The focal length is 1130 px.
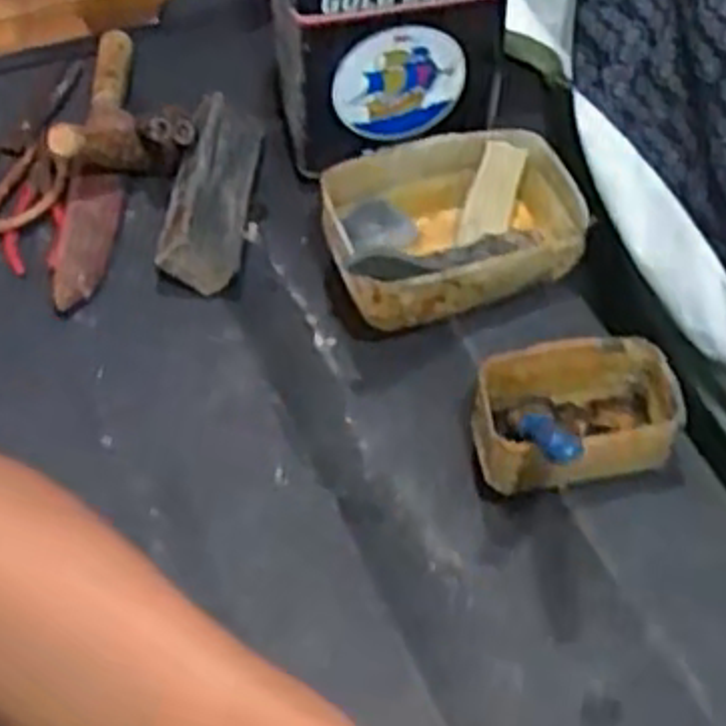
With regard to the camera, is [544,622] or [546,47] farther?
[546,47]

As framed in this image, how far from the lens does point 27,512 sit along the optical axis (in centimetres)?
45.2

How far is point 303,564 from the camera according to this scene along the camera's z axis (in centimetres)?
73.2

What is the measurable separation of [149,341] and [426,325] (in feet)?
0.65

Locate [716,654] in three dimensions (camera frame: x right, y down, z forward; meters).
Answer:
(0.212, 0.174, 0.673)

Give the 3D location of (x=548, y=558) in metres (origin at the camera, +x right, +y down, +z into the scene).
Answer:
(0.122, 0.126, 0.738)

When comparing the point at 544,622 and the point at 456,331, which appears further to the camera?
the point at 456,331

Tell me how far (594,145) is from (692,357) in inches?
8.51

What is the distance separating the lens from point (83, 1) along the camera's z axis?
40.97 inches

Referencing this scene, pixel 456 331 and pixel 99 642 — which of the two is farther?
pixel 456 331

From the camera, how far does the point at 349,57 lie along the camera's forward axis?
2.626ft

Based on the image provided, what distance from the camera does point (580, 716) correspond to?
680 millimetres

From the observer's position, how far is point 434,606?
0.73 metres

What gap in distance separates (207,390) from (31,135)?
0.29 metres

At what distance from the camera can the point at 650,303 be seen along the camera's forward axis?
3.306 feet

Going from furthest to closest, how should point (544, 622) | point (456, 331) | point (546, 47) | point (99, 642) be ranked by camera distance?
point (546, 47)
point (456, 331)
point (544, 622)
point (99, 642)

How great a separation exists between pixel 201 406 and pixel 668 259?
1.427 ft

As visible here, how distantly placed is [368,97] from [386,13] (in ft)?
0.24

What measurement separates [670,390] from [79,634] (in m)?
0.43

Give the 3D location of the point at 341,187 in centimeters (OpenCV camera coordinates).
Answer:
(-1.4, -12.6, 80.3)

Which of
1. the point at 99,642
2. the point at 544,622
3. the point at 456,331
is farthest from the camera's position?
the point at 456,331

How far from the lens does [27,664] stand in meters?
0.42

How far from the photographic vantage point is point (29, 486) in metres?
0.47
